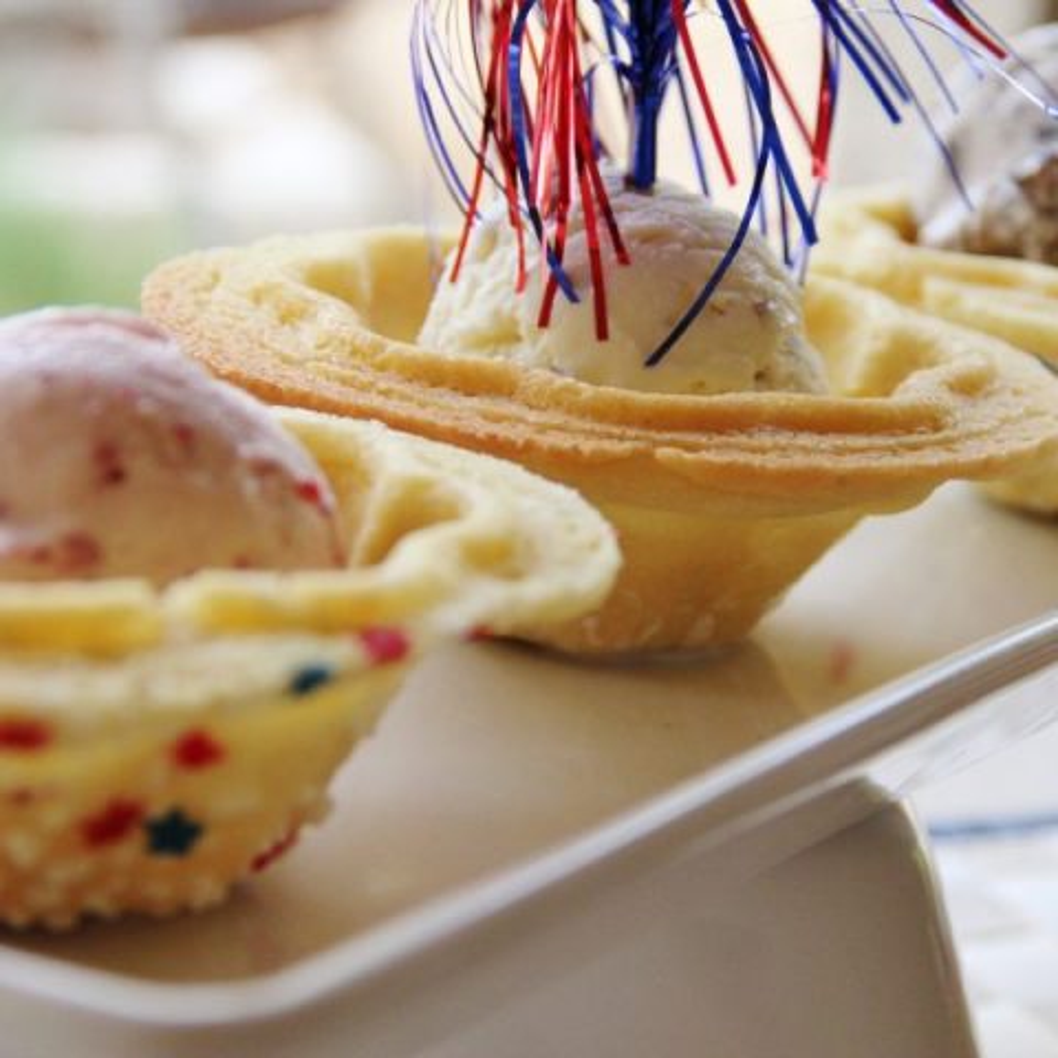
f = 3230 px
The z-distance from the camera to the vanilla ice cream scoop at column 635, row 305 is 380 millimeters.
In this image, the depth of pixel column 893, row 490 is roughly 363 millimeters.
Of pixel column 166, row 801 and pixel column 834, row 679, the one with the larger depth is pixel column 834, row 679.
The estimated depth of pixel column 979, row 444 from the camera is 372 millimeters.
